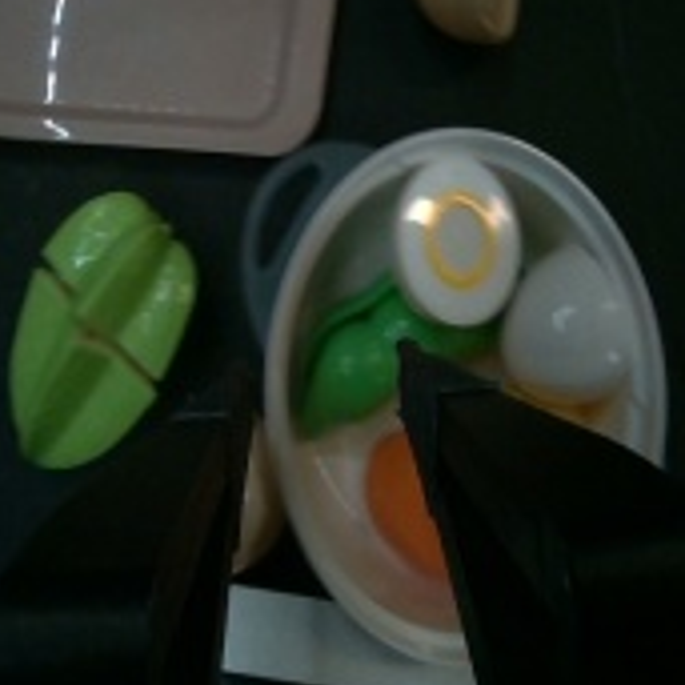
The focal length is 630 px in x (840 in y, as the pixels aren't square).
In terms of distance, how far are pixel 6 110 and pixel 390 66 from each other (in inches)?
5.53

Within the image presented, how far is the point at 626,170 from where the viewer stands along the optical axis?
239 millimetres

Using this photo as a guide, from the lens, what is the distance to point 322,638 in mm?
202

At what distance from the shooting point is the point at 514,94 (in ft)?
0.771

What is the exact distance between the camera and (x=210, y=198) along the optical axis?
22.4 centimetres

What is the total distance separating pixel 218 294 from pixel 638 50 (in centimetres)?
17.4

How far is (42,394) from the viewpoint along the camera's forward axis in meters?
0.193

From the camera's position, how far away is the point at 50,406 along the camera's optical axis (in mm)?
195

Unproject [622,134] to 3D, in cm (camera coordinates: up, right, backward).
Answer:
(6.0, 10.6, -23.9)

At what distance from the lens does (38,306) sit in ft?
0.629

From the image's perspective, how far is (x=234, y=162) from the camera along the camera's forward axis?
225mm

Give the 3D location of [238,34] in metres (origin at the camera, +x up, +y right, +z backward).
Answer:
(0.085, -0.038, -0.224)

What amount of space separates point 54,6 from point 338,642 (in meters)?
0.194

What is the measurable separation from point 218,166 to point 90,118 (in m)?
0.048

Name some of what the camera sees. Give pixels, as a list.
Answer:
- white pot (334, 474)
- white egg (574, 346)
